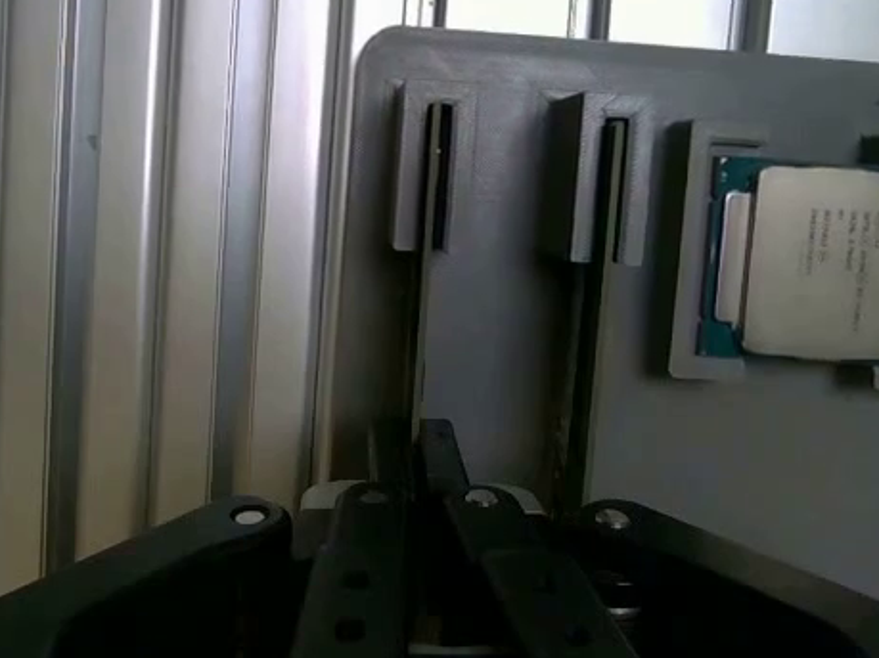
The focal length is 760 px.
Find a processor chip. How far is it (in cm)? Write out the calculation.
Position in the image: (833, 228)
Endpoints: (823, 358), (841, 170)
Size in the image = √((841 − 823)² + (358 − 170)²) = 189 px
Real size ≈ 4.1 cm
Depth = focal length × real size ÷ size in the image = 760 × 4.1 ÷ 189 = 16.5 cm
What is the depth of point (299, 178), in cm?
18.1
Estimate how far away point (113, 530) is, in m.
0.183
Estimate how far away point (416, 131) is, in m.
0.157
